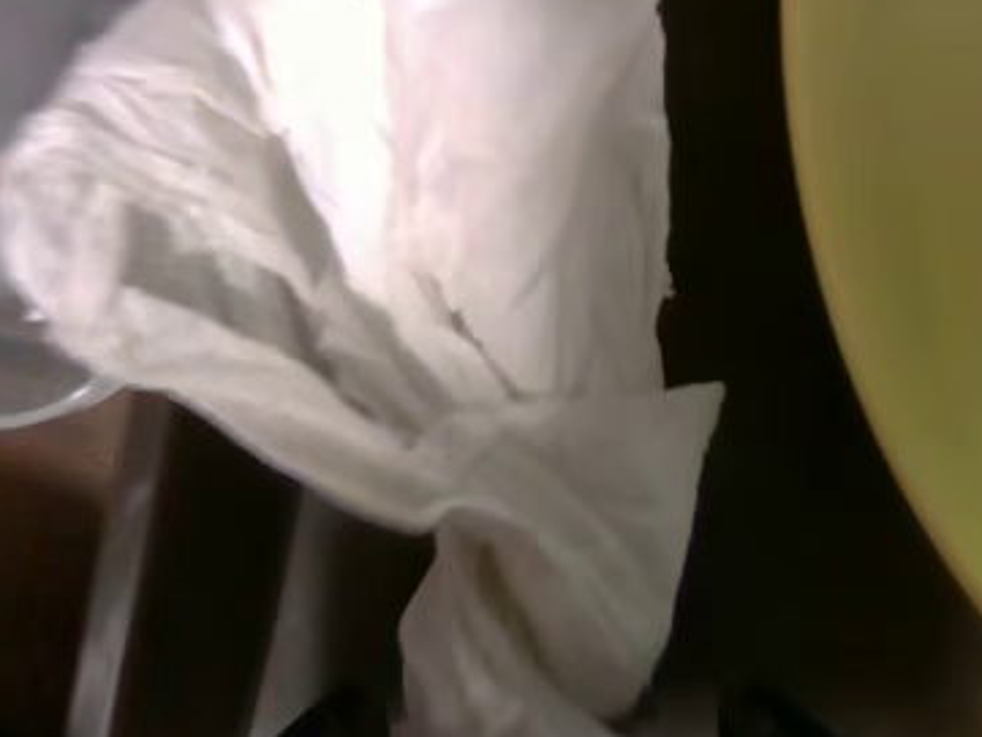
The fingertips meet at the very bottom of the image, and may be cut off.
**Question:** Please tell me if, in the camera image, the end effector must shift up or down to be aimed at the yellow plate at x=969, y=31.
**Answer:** up

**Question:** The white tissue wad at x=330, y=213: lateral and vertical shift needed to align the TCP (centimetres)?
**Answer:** left 1.9, then up 5.3

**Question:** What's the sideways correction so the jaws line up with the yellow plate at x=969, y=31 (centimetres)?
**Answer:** right 4.6

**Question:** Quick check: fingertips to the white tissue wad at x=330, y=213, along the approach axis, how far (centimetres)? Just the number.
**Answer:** 1.3

